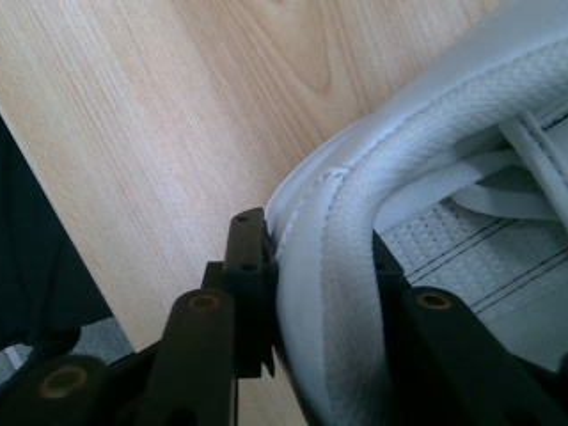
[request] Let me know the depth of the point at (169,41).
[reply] 14.4 centimetres
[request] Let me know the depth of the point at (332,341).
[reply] 6.4 centimetres
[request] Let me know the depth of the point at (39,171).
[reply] 15.1 centimetres
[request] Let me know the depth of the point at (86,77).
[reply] 14.6 centimetres
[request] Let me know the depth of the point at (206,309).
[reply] 6.8 centimetres
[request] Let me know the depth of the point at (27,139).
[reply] 15.0 centimetres
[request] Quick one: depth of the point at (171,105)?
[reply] 14.7 centimetres
